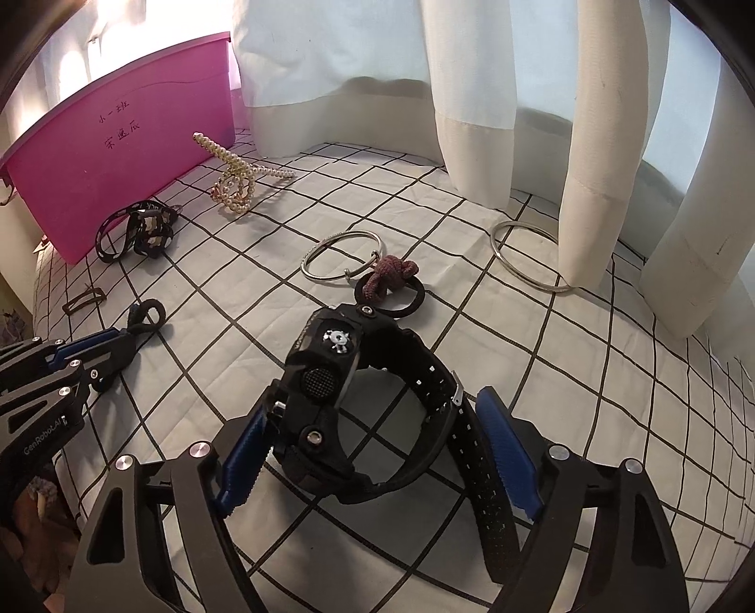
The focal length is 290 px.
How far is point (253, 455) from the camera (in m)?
0.078
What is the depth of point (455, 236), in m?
0.190
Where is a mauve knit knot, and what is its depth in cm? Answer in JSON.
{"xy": [391, 273], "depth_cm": 15.1}
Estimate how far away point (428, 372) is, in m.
0.114
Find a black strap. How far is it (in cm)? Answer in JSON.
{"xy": [150, 218], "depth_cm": 16.5}
